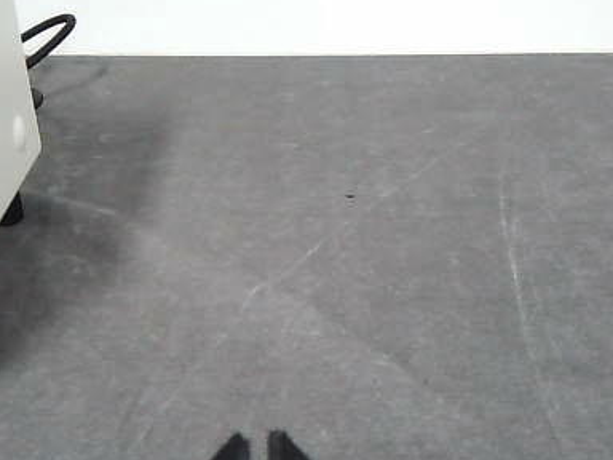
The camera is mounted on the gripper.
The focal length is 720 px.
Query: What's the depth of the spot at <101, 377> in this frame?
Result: Roughly 29.9 centimetres.
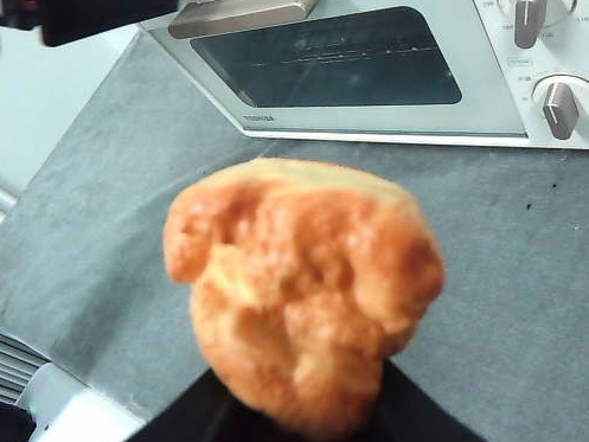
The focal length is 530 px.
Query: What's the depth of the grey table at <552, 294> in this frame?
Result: Roughly 33.6 centimetres.
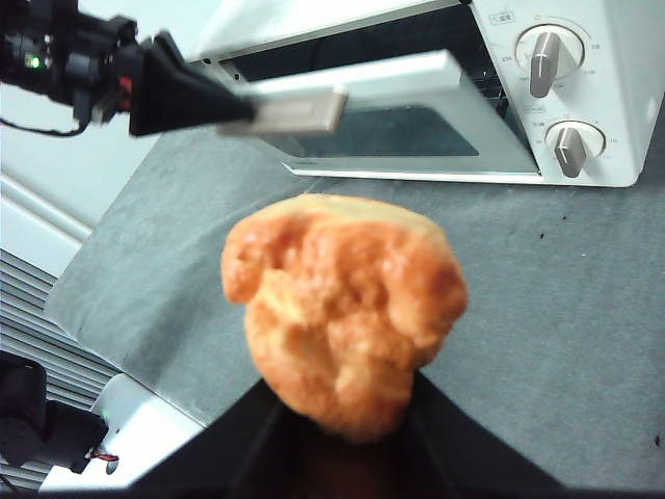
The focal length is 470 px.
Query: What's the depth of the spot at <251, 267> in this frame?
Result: Roughly 8.4 centimetres.
